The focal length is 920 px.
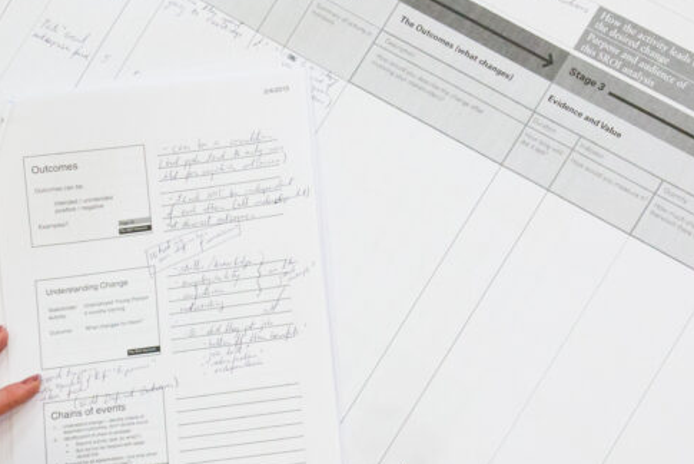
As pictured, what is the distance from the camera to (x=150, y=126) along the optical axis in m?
0.76

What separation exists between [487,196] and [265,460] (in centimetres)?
27

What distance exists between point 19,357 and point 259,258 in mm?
202

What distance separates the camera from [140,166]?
2.46ft

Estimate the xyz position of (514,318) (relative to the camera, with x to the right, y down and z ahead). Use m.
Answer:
(0.13, 0.07, 0.72)

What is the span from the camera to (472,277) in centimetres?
72

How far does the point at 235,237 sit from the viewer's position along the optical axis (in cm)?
74

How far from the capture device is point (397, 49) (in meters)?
0.75

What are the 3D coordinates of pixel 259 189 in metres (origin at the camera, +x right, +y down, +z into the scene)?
(-0.07, -0.03, 0.74)

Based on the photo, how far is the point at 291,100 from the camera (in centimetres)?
75

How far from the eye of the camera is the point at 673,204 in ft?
2.34

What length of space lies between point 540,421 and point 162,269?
1.04 feet

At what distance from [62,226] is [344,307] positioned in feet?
0.77

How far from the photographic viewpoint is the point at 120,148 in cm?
75

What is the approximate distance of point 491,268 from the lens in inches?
28.5

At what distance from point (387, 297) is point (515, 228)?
116 mm

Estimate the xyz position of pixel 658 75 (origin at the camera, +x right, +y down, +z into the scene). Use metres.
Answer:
(0.25, -0.13, 0.73)

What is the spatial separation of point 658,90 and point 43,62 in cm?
51
